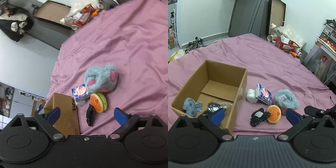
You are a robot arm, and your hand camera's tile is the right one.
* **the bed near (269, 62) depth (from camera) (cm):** 51.1
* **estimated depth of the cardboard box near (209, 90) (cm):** 31.3
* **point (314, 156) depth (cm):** 3.4
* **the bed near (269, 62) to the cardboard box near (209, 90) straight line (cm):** 34.3
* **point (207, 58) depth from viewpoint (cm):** 41.8
